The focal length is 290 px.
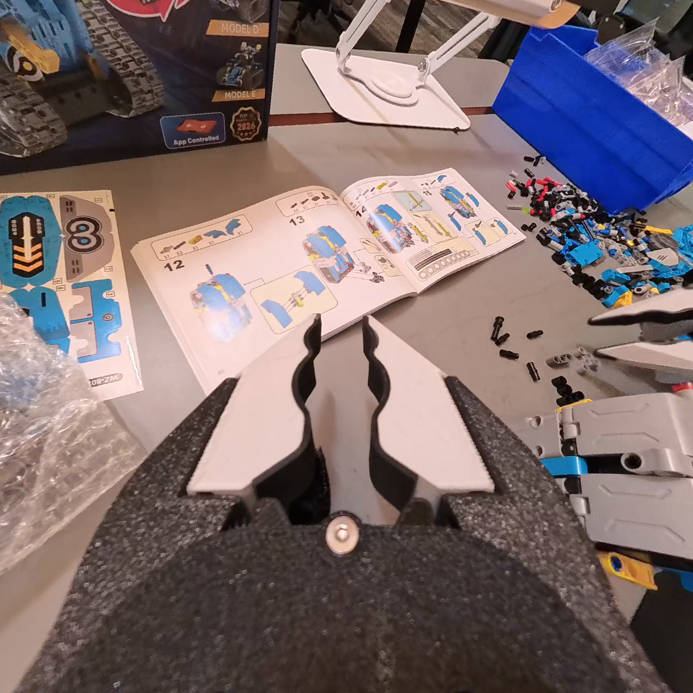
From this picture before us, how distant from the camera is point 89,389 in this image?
13.4 cm

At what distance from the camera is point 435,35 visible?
257.2 centimetres

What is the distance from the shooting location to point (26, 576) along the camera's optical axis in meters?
0.12

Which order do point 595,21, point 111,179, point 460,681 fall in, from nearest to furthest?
point 460,681 → point 111,179 → point 595,21

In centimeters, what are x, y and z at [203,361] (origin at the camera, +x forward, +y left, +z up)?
(18.3, 9.0, -0.9)

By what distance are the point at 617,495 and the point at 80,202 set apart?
35.1 cm

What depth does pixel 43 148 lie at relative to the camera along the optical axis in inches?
8.07

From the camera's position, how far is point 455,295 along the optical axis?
0.27 metres

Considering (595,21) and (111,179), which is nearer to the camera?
(111,179)

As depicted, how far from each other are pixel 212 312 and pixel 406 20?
2.57 m

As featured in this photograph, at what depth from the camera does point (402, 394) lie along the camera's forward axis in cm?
8.8

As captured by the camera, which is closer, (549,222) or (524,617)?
(524,617)

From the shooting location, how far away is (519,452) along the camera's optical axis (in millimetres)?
71

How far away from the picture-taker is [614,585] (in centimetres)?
18.6

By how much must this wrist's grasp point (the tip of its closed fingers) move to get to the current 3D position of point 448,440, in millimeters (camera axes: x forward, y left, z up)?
(-79, -26, -38)

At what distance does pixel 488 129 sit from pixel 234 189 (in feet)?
1.39

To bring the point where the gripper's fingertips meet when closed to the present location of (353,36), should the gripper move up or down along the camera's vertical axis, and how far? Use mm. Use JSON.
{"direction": "up", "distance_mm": 357}

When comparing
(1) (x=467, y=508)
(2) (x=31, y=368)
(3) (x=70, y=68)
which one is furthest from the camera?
(3) (x=70, y=68)

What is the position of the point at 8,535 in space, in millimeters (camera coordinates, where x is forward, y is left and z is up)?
(112, 130, -72)

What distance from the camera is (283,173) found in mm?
284

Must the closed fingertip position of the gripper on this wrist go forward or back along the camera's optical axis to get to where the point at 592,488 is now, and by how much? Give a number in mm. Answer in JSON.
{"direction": "back", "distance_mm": 36}

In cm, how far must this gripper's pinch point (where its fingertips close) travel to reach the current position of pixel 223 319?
9.3

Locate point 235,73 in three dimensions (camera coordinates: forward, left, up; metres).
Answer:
(0.233, 0.089, 0.218)

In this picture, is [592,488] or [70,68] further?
[70,68]

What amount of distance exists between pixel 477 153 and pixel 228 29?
33.6cm

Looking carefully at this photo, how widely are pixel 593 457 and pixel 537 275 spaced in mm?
247

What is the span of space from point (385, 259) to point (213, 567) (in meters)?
0.24
